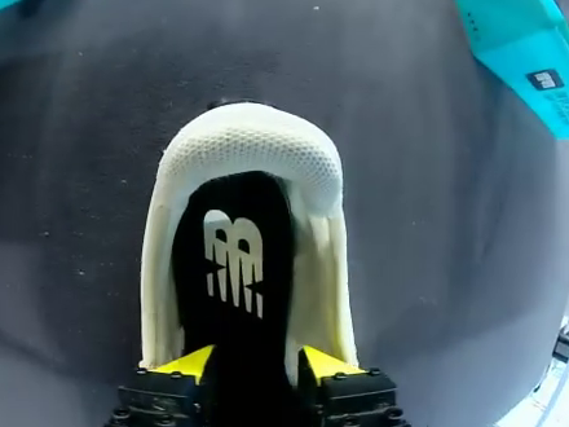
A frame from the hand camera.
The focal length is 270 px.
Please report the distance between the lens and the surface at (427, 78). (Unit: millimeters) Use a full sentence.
The surface at (427, 78) appears at a camera distance of 214 mm.

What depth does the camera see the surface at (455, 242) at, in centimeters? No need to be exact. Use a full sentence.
The z-distance from the camera to the surface at (455, 242) is 23 cm.

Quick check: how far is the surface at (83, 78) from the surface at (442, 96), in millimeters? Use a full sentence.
A string stretched from the surface at (83, 78) to the surface at (442, 96) would measure 306 mm.

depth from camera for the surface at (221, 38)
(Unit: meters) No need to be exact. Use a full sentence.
The surface at (221, 38) lies at roughly 0.16 m from the camera.

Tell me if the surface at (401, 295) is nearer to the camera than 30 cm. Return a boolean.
True

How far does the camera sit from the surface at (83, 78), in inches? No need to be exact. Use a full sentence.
From the viewpoint of this photo, the surface at (83, 78) is 5 in away.

